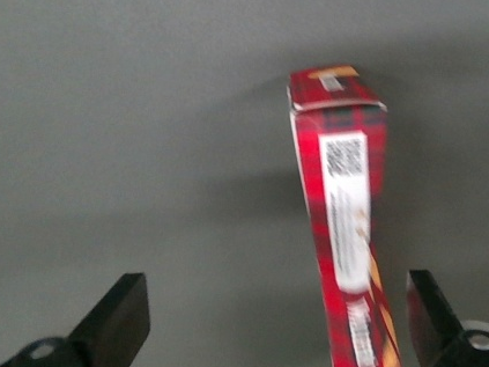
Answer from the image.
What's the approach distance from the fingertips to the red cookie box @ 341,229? around 0.041 m
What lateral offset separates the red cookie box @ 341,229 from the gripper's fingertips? right by 0.028 m
